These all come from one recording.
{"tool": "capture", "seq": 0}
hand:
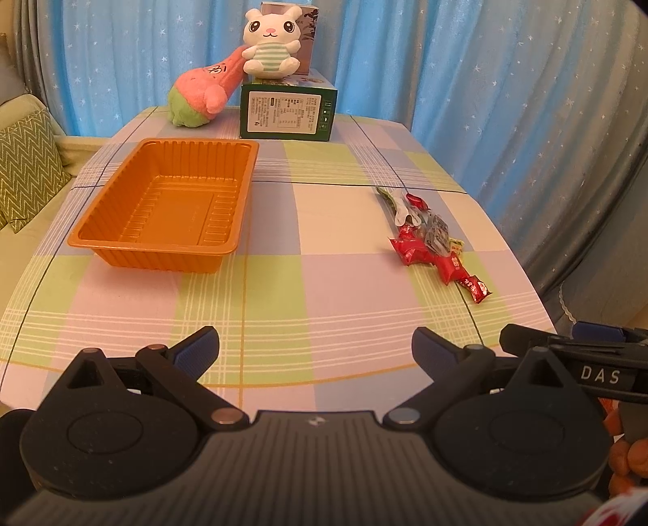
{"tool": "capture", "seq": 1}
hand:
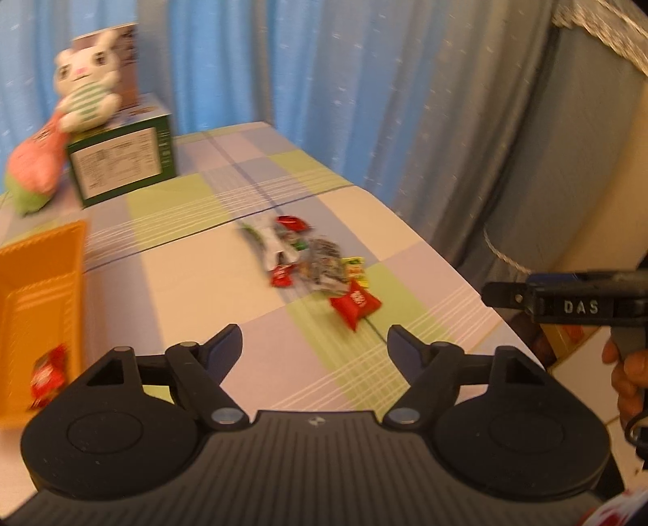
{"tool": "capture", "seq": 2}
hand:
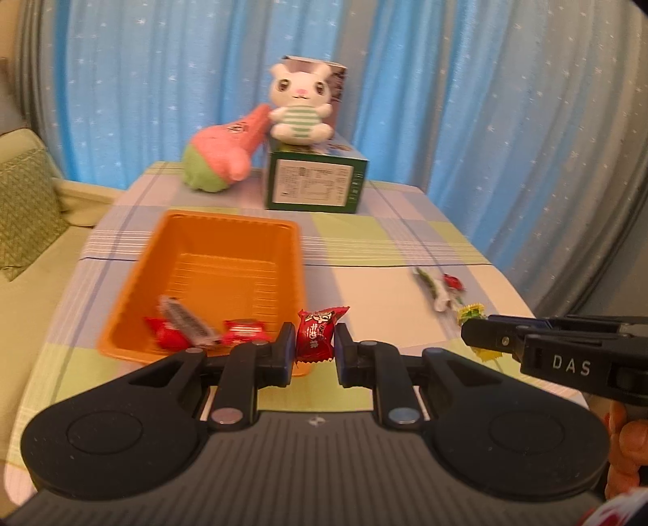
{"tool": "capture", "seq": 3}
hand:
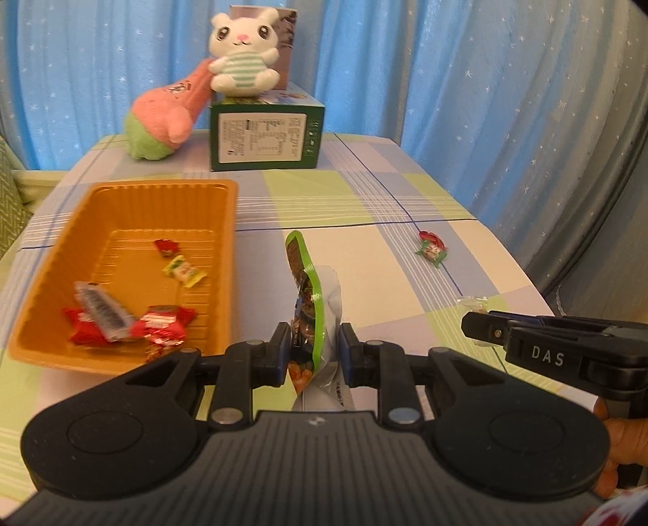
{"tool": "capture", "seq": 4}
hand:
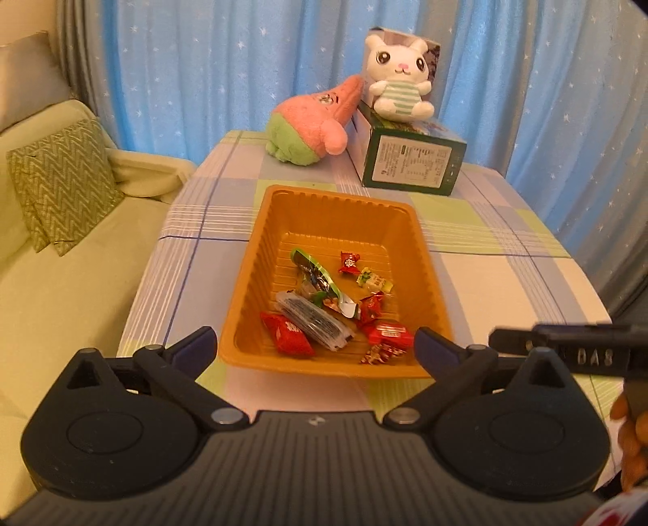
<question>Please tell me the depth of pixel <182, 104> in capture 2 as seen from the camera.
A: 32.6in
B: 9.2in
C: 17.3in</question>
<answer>A</answer>
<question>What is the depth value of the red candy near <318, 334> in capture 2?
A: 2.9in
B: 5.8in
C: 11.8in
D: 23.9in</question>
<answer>B</answer>
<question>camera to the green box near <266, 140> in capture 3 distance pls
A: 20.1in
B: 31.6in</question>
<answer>A</answer>
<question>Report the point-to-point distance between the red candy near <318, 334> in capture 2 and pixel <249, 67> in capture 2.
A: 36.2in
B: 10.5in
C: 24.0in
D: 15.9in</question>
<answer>A</answer>
